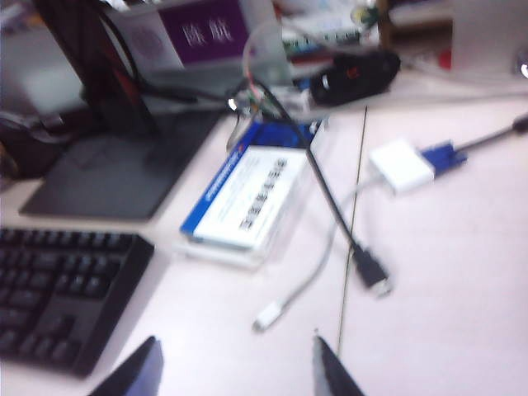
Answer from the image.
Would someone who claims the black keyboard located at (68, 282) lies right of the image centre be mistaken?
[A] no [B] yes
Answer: [B] yes
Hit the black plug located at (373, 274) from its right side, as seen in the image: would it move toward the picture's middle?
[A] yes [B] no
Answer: [A] yes
